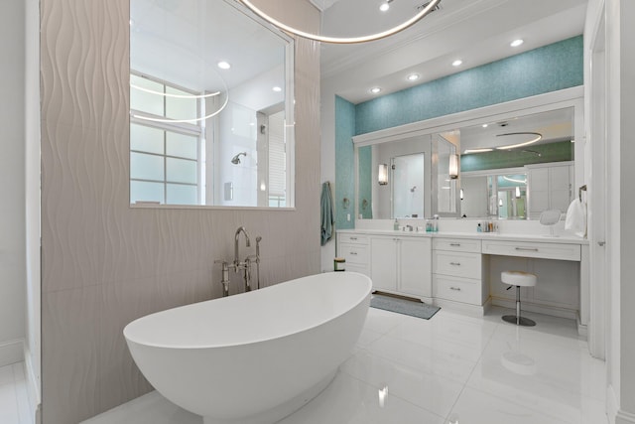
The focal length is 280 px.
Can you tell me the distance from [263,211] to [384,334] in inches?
61.7

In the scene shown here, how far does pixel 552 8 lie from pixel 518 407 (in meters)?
3.29

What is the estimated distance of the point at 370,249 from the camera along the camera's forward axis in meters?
3.87

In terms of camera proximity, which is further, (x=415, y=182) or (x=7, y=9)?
(x=415, y=182)

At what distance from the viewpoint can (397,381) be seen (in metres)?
1.83

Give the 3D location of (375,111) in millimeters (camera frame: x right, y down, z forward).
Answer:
(925, -1598, 4504)

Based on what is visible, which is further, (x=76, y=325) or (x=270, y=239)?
(x=270, y=239)

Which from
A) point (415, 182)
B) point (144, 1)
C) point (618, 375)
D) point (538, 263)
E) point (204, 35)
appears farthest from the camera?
point (415, 182)

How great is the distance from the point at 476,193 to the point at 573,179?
0.90 meters

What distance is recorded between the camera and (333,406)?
62.4 inches

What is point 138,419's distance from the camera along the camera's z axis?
1.50 meters

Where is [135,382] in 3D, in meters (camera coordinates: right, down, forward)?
(-1.08, 1.01, 1.67)

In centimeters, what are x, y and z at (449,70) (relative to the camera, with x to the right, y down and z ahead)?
(170, -181, 363)

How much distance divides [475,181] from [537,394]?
2.44 m

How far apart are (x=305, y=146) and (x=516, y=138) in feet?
8.14

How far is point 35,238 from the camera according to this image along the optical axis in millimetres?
1551

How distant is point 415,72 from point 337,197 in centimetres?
197

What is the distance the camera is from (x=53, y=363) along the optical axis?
4.57 ft

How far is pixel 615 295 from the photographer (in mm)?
1412

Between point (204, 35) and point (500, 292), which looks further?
point (500, 292)

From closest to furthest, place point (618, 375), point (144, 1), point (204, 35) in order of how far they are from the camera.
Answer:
point (618, 375) < point (144, 1) < point (204, 35)

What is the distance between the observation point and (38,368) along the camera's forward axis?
1468 millimetres

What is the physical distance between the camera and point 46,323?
1.37 meters
